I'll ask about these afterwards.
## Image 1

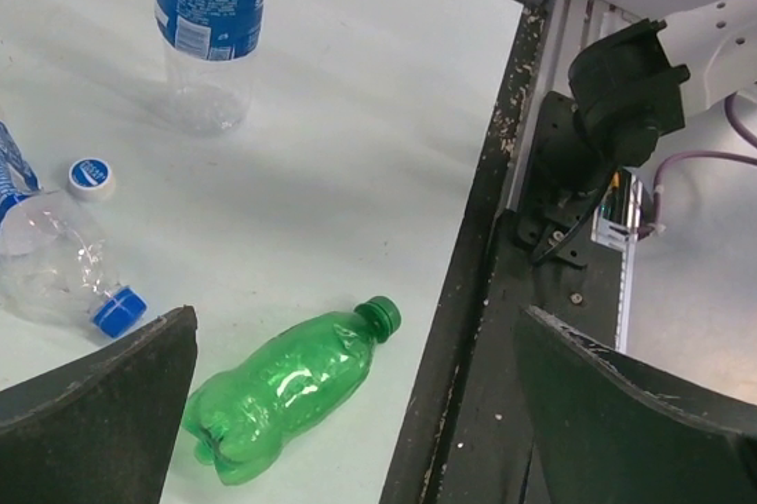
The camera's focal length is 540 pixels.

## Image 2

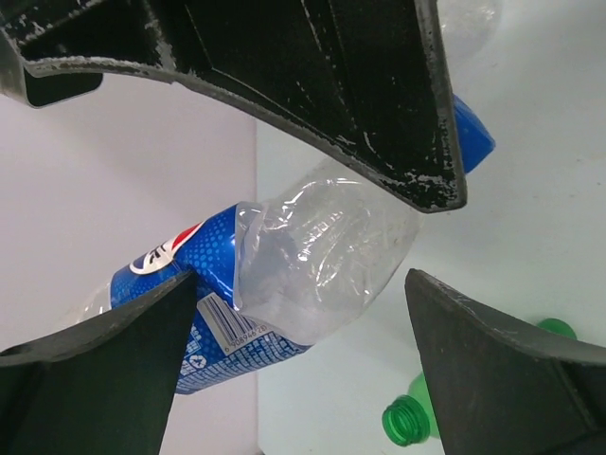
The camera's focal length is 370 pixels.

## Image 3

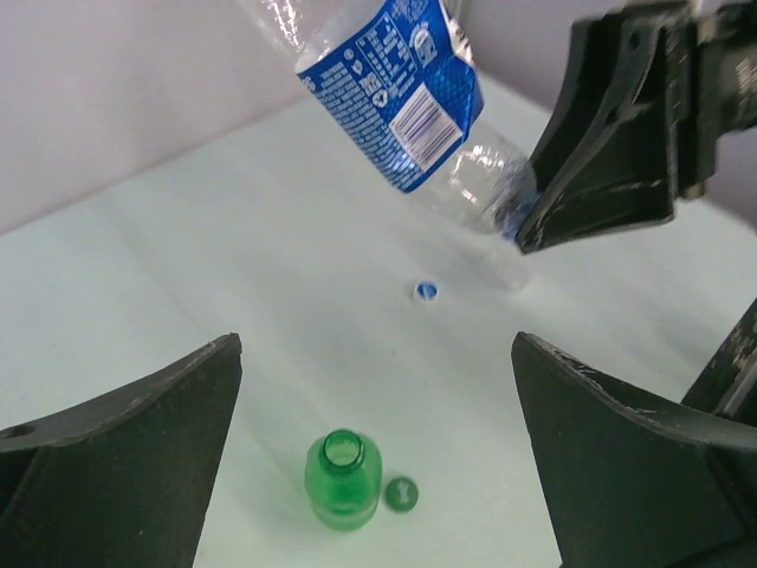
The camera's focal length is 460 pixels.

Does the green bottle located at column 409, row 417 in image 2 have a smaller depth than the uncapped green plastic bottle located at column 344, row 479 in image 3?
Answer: Yep.
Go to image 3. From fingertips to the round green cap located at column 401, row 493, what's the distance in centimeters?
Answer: 32.2 centimetres.
